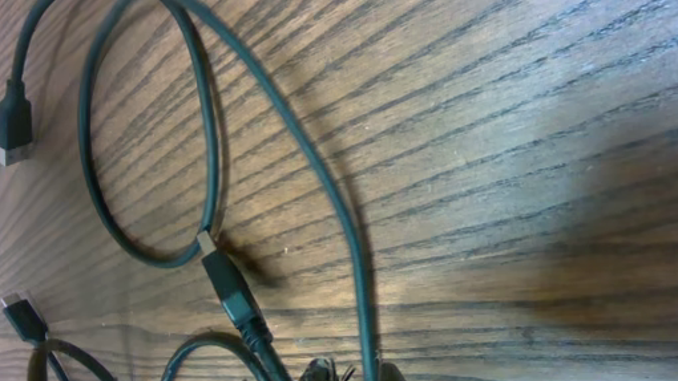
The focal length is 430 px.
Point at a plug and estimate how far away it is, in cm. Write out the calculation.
Location: (13, 121)
Edges: (13, 81), (13, 162)
Size in pixels = 162 - 81 = 81 px
True size ≈ 4.3 cm
Depth = focal length · true size / size in pixels = 430 · 4.3 / 81 = 22.8 cm
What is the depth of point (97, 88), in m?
0.187
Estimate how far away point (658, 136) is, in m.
0.088
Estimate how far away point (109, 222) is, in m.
0.197
